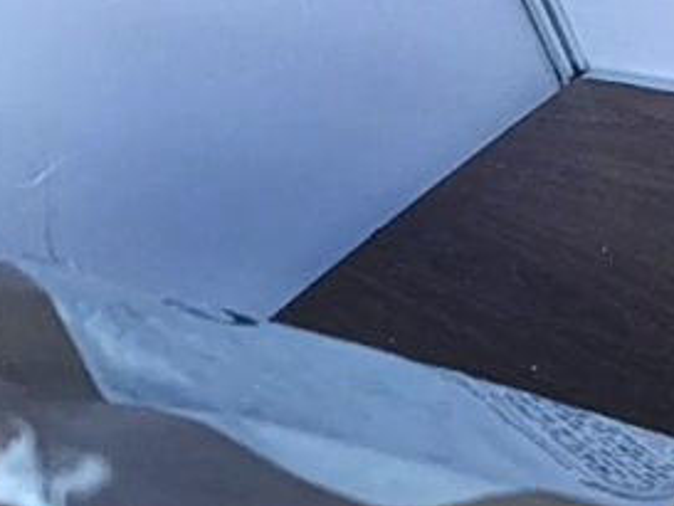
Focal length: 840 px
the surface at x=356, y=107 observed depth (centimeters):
77.3
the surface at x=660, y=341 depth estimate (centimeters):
45.4
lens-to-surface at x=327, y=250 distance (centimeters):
79.3
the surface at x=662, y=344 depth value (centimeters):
45.3
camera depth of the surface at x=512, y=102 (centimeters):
84.1
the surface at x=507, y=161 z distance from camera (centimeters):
72.4
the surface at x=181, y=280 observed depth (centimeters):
73.9
